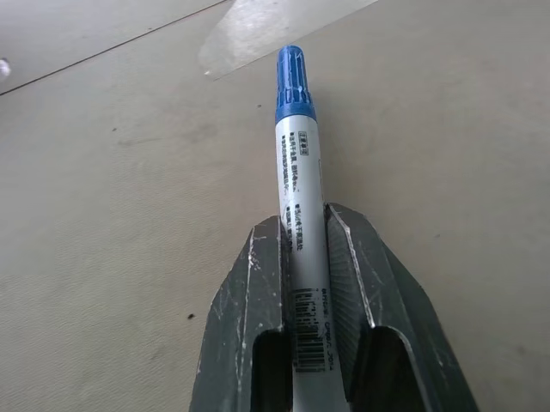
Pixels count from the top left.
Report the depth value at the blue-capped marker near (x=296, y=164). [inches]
approximately 4.0 inches

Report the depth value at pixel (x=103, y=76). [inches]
approximately 6.5 inches

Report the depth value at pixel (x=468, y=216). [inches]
approximately 4.1 inches

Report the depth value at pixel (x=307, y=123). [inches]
approximately 4.3 inches

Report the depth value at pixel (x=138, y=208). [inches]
approximately 4.7 inches

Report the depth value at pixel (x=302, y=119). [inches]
approximately 4.3 inches

